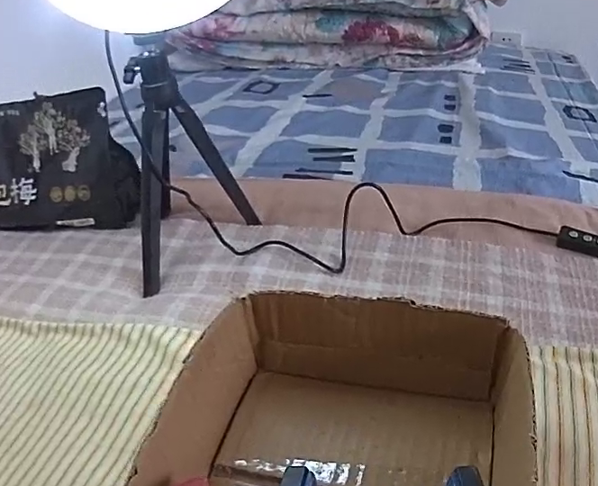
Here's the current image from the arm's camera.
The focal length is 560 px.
The distance from the camera to the black bag at pixel <31, 164> is 557 mm.
The depth of the open cardboard box at pixel <514, 391> is 266 mm.
The 3D distance between the open cardboard box at pixel <514, 391> and the tripod at pixel <154, 90> comes to 360 mm.
The camera sees the tripod at pixel <154, 90> at a depth of 445 mm.
